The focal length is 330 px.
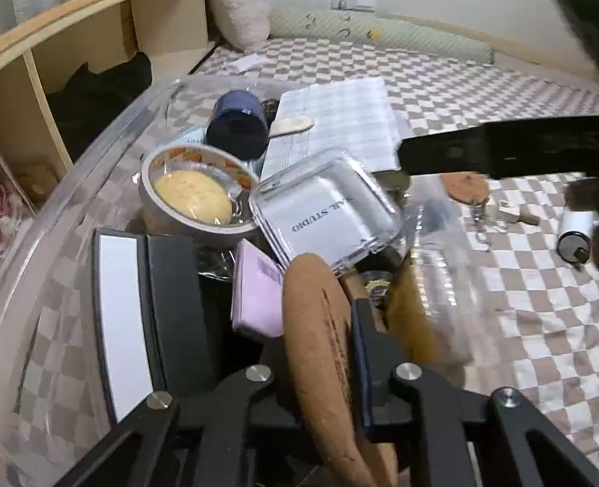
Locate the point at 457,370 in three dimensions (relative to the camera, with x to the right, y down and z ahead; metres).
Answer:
(0.076, 0.064, 0.138)

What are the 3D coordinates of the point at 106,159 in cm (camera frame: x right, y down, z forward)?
(-14.4, -5.9, 20.4)

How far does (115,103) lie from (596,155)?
64.3 cm

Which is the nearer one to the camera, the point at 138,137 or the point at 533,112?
the point at 138,137

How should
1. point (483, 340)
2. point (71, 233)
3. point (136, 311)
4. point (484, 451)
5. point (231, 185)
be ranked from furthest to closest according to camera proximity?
point (231, 185), point (71, 233), point (483, 340), point (136, 311), point (484, 451)

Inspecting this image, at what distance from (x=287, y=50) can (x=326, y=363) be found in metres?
1.030

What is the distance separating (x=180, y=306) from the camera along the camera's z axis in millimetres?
127

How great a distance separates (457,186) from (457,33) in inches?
37.44

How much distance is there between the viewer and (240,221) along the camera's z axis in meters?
0.205

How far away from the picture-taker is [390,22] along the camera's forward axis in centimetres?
95.5

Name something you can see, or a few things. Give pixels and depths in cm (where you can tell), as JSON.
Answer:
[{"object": "pink card", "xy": [257, 294], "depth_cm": 14.2}, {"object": "black-and-white box", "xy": [138, 320], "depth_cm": 11.2}, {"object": "sealed bowl", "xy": [193, 196], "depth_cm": 19.4}, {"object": "clear Nail Studio box", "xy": [328, 212]}, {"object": "clear plastic bin", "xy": [69, 194]}, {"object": "round cork coaster", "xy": [328, 373], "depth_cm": 7.7}]

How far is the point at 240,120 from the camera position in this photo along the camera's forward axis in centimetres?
23.7

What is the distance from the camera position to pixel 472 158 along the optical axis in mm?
114

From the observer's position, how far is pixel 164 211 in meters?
0.165

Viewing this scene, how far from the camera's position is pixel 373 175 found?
20.1 centimetres

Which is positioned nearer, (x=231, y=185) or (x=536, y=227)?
(x=231, y=185)

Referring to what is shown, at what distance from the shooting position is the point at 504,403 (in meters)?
0.059

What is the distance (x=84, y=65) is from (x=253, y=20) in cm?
54.9
